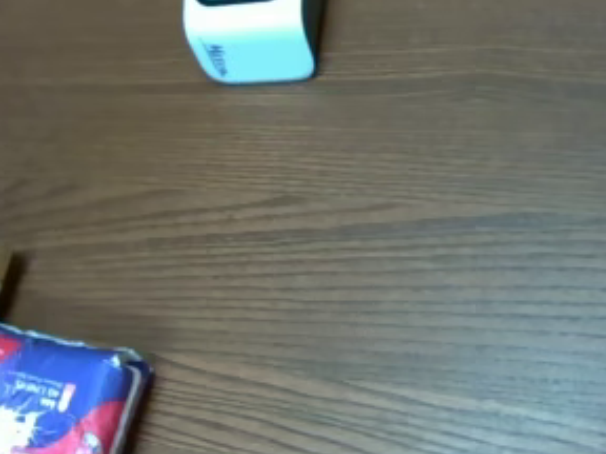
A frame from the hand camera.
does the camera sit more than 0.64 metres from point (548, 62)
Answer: nope
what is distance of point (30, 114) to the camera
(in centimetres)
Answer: 59 centimetres
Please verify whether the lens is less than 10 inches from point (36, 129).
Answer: nope
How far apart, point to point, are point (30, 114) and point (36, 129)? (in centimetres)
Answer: 2 centimetres
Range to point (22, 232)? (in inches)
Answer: 21 inches
